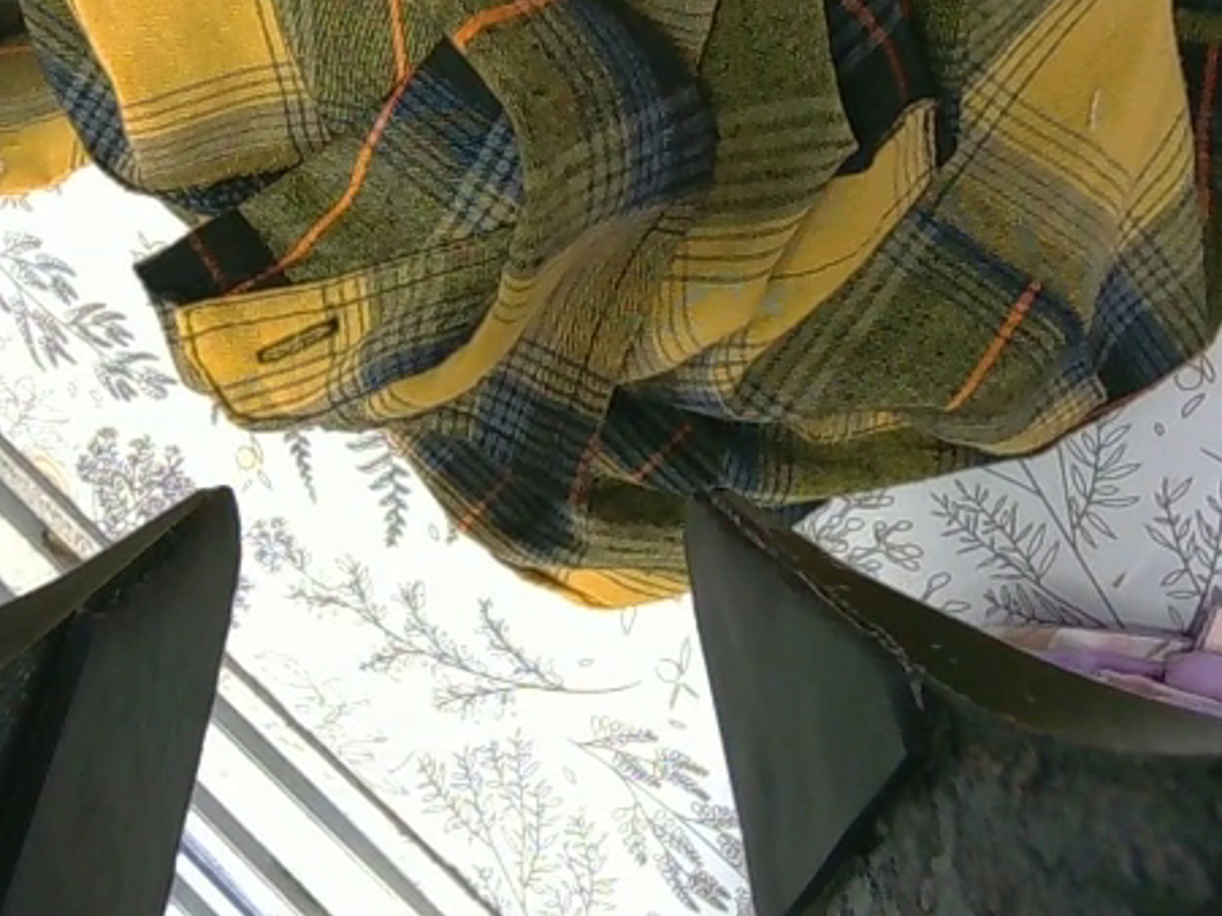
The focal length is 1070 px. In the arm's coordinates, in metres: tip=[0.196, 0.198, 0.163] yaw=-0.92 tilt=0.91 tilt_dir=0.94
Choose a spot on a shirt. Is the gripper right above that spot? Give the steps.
Shirt: pixel (659, 101)
Spot straight below the gripper: (575, 449)
Error right in the image ≈ 0.025 m
Error up in the image ≈ 0.055 m
Image right, in the arm's axes = (cos(yaw), sin(yaw)) = (cos(-0.92), sin(-0.92)) = (0.606, -0.796)
Image up, in the arm's axes = (-sin(yaw), cos(yaw)) = (0.796, 0.606)
Move = error right × image right + error up × image up = 0.025 × (0.606, -0.796) + 0.055 × (0.796, 0.606) = (0.059, 0.013) m
New position = tip + move = (0.196, 0.198) + (0.059, 0.013) = (0.255, 0.211) m
Distance to move = √(0.059² + 0.013²) = 0.060 m
Lined up (within 0.02 m)? 0.060 ≥ 0.02, so no
